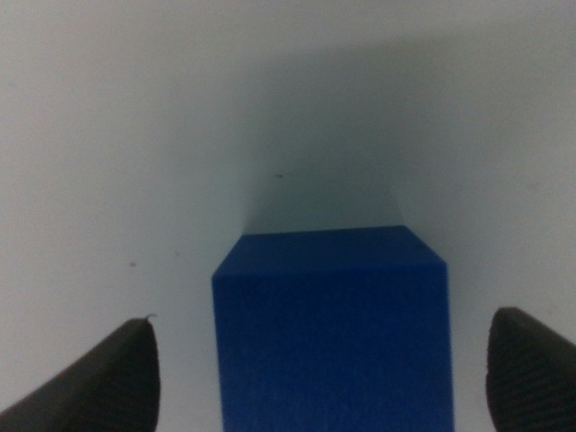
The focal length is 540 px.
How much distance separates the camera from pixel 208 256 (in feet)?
0.542

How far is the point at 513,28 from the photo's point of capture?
0.154m

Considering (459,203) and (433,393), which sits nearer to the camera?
(433,393)

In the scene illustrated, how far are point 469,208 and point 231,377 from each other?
3.38 inches

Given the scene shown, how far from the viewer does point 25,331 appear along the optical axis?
171 millimetres

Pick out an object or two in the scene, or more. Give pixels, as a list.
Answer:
- blue cube [329,336]

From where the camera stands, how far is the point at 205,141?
16.1 cm

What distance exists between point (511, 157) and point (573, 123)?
2.0 centimetres

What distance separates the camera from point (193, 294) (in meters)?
0.167

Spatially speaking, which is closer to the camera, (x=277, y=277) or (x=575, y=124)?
(x=277, y=277)

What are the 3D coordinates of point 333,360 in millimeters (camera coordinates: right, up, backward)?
(10, -32, -120)

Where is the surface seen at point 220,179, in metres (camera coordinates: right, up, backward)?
(-0.020, 0.011, -0.162)

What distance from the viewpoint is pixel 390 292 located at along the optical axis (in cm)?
11.8

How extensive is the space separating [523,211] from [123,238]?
0.395 feet

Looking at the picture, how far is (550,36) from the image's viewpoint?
15.4 cm

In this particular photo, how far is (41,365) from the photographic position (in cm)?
17.2

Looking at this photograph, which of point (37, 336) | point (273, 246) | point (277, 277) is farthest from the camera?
point (37, 336)
